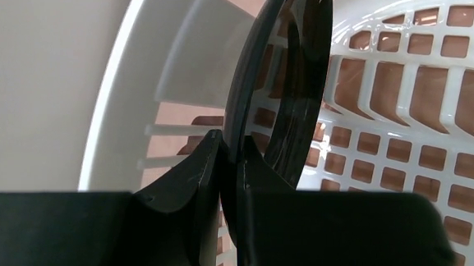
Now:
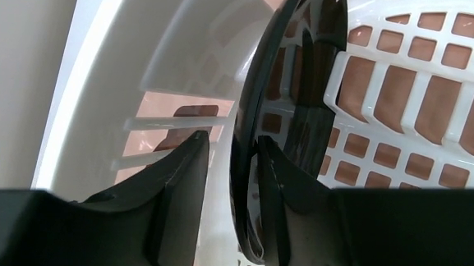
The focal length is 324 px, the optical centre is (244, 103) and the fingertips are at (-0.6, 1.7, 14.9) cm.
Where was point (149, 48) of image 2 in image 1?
[160, 65]
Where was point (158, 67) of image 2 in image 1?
[169, 81]
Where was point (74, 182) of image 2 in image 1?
[107, 180]
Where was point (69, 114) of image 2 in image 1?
[99, 121]
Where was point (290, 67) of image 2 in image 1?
[276, 64]
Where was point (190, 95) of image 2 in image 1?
[206, 106]
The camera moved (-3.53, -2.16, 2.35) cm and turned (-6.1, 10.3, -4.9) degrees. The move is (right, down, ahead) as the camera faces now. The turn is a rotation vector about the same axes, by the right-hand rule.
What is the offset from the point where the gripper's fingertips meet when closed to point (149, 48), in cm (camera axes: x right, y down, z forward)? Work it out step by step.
In image 1: (160, 65)
Lens distortion: small
Corrected for the turn = (160, 65) rotated by (6.1, -10.3, 4.9) degrees = (97, 15)
Parallax in x = 97 − 149 = -52 px
Pixels from centre = 97 − 244 = -147 px
Depth = (focal length × move right − pixels from centre × move ahead) ÷ parallax = (324 × (-3.53) − (-147) × 2.35) ÷ (-52) = (-1143.72 − (-345.45)) ÷ (-52) = -798.27 ÷ (-52) = 15.4 cm
Right of the camera = (x − centre x) × depth ÷ focal length = (149 − 244) × 15.4 ÷ 324 = -4.5 cm
Down from the camera = (y − centre y) × depth ÷ focal length = (48 − 103) × 15.4 ÷ 324 = -2.6 cm
Offset = (right, down, depth) − fingertips = (-4.5, -2.6, 15.4) − (-0.6, 1.7, 14.9) = (-3.9, -4.3, 0.5) cm
Between the fingers? no
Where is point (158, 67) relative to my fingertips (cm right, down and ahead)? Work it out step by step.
In image 1: (169, 81)
Lens distortion: small
Corrected for the turn = (169, 81) rotated by (6.1, -10.3, 4.9) degrees = (107, 34)
Parallax in x = 107 − 158 = -51 px
Pixels from centre = 107 − 244 = -137 px
Depth = (focal length × move right − pixels from centre × move ahead) ÷ parallax = (324 × (-3.53) − (-137) × 2.35) ÷ (-51) = (-1143.72 − (-321.95)) ÷ (-51) = -821.77 ÷ (-51) = 16.1 cm
Right of the camera = (x − centre x) × depth ÷ focal length = (158 − 244) × 16.1 ÷ 324 = -4.3 cm
Down from the camera = (y − centre y) × depth ÷ focal length = (67 − 103) × 16.1 ÷ 324 = -1.8 cm
Offset = (right, down, depth) − fingertips = (-4.3, -1.8, 16.1) − (-0.6, 1.7, 14.9) = (-3.7, -3.5, 1.2) cm
Between the fingers? no
